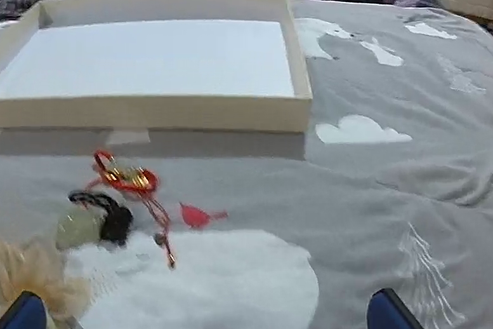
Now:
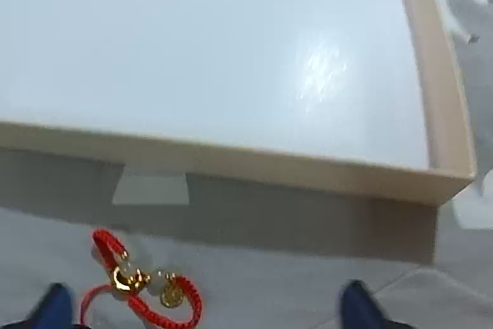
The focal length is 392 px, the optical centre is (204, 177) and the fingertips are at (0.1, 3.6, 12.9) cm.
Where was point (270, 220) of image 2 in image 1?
[198, 145]
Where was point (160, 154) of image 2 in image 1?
[133, 112]
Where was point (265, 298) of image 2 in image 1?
[196, 178]
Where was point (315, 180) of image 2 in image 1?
[222, 120]
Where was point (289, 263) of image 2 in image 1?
[210, 162]
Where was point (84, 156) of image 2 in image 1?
[88, 125]
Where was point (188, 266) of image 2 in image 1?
[149, 167]
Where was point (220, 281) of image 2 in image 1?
[169, 173]
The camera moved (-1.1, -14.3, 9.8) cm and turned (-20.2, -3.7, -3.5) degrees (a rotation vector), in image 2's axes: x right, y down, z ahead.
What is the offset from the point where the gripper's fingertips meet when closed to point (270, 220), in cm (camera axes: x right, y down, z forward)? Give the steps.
Same point in image 1: (198, 145)
Lens distortion: small
Without the rotation = (198, 145) rotated by (20.2, 3.7, 3.5) degrees = (231, -4)
Shift in y = -4 - 220 = -224 px
Pixels from centre = -4 - 177 = -181 px
Depth = (focal length × move down - pixels from centre × move ahead) / shift = (392 × (-14.3) - (-181) × 9.8) / (-224) = (-5605.6 - (-1773.8)) / (-224) = -3831.8 / (-224) = 17.1 cm
Right of the camera = (x - centre x) × depth / focal length = (270 - 204) × 17.1 / 392 = 2.9 cm
Down from the camera = (y - centre y) × depth / focal length = (220 - 177) × 17.1 / 392 = 1.9 cm
Offset = (right, down, depth) - fingertips = (2.9, 1.9, 17.1) - (0.1, 3.6, 12.9) = (2.8, -1.7, 4.2) cm
Between the fingers? no
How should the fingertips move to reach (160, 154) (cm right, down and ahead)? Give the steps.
Same point in image 1: (133, 112)
Lens distortion: small
Without the rotation = (133, 112) rotated by (20.2, 3.7, 3.5) degrees = (161, -48)
Shift in y = -48 - 154 = -202 px
Pixels from centre = -48 - 177 = -225 px
Depth = (focal length × move down - pixels from centre × move ahead) / shift = (392 × (-14.3) - (-225) × 9.8) / (-202) = (-5605.6 - (-2205)) / (-202) = -3400.6 / (-202) = 16.8 cm
Right of the camera = (x - centre x) × depth / focal length = (160 - 204) × 16.8 / 392 = -1.9 cm
Down from the camera = (y - centre y) × depth / focal length = (154 - 177) × 16.8 / 392 = -1.0 cm
Offset = (right, down, depth) - fingertips = (-1.9, -1.0, 16.8) - (0.1, 3.6, 12.9) = (-2.0, -4.6, 3.9) cm
Between the fingers? no
